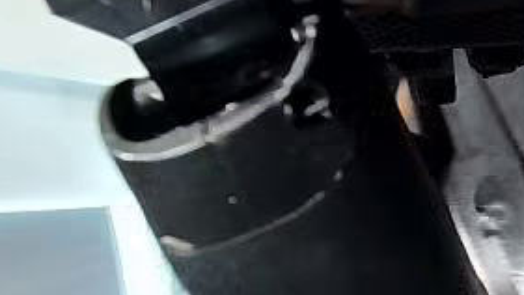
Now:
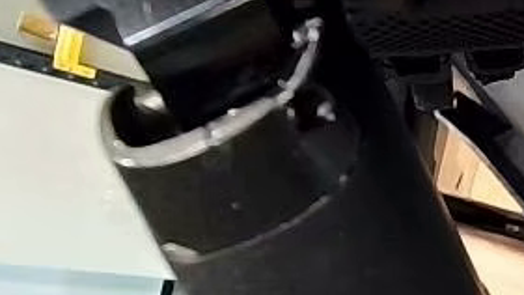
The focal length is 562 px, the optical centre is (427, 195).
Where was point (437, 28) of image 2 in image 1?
on the gripper
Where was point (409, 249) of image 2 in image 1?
on the gripper
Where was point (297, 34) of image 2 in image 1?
on the gripper
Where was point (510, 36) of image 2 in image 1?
on the gripper
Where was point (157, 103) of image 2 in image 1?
on the gripper
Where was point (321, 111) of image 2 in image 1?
on the gripper
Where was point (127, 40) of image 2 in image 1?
on the gripper
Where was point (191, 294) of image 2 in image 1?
on the gripper
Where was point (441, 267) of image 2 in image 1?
on the gripper
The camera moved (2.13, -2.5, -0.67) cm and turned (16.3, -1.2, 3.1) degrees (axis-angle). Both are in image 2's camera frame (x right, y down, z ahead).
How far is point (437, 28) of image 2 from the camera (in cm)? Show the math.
Match in image 1: it moves with the camera, so can't triangulate
Depth by eye: about 6.8 cm
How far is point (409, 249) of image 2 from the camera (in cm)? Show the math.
Match in image 1: it moves with the camera, so can't triangulate
Depth by eye: about 6.5 cm
